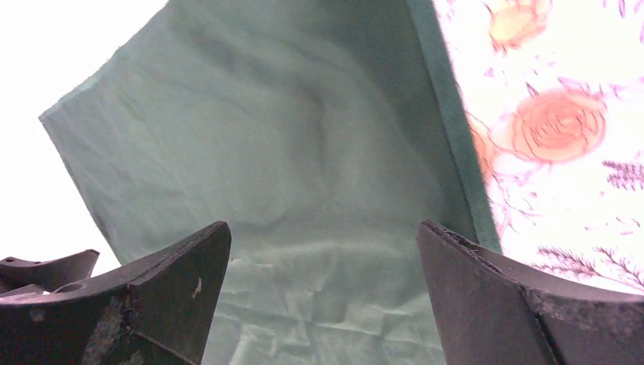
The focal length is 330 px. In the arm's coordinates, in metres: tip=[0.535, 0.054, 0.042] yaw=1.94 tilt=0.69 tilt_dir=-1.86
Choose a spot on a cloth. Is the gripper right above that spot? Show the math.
Cloth: pixel (304, 167)
Going straight down, the gripper lands at: (358, 196)
Offset right in the picture ~ -0.034 m
Offset up in the picture ~ 0.009 m
Picture right, in the arm's axes = (cos(yaw), sin(yaw)) = (cos(1.94), sin(1.94)) = (-0.361, 0.933)
Picture up, in the arm's axes = (-sin(yaw), cos(yaw)) = (-0.933, -0.361)
Move = offset right * picture right + offset up * picture up = -0.034 * (-0.361, 0.933) + 0.009 * (-0.933, -0.361) = (0.004, -0.035) m
Goal = tip + move = (0.535, 0.054) + (0.004, -0.035) = (0.539, 0.019) m
Length of the move = sqrt(0.004**2 + (-0.035)**2) = 0.035 m
Lined up (within 0.02 m)? 0.035 >= 0.02, so no
